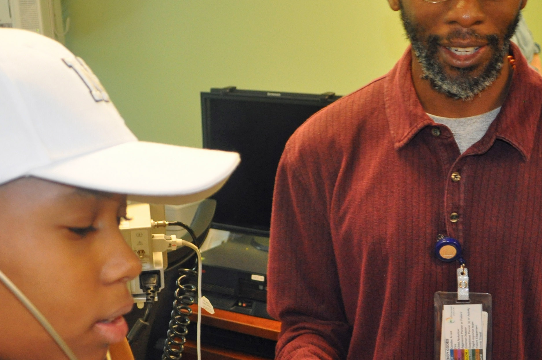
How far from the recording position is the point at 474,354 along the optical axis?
1166 millimetres

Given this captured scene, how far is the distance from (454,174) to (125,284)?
1.92ft

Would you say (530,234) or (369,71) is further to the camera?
(369,71)

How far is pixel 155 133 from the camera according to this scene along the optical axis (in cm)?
356

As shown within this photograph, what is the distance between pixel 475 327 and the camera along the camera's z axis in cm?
116

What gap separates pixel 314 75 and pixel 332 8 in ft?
0.79

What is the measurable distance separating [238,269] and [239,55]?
2.91 feet

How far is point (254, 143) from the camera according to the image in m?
2.86

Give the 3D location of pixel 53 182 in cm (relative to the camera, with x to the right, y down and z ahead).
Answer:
(-18, 0, 72)

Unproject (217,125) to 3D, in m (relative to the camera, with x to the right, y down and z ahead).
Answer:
(-0.18, -0.18, 2.94)

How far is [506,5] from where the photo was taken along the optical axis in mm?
1271

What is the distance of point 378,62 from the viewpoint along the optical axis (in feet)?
9.65

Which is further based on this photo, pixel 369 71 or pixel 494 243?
pixel 369 71

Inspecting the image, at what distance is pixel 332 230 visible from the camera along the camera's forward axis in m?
1.30

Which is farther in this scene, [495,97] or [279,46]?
[279,46]

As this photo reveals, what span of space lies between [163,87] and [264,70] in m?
0.50

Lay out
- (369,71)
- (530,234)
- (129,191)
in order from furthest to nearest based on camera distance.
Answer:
(369,71), (530,234), (129,191)

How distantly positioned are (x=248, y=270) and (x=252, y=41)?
91cm

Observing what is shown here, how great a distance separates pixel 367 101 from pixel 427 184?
18cm

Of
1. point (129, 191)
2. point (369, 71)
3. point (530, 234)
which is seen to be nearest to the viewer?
point (129, 191)

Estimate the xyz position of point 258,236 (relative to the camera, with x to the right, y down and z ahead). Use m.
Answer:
(-0.04, 0.19, 2.88)

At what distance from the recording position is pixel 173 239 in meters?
1.86

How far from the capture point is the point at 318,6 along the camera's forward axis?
118 inches
